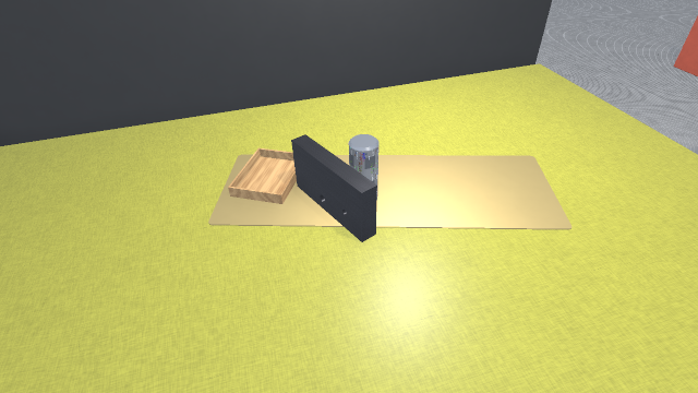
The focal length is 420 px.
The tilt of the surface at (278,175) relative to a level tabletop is 0 degrees.
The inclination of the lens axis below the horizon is 39 degrees.
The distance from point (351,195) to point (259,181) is 26.3 cm.
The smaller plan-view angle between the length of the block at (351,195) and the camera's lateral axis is 52 degrees.
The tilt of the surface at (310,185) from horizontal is 90 degrees.
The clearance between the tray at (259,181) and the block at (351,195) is 0.8 cm.
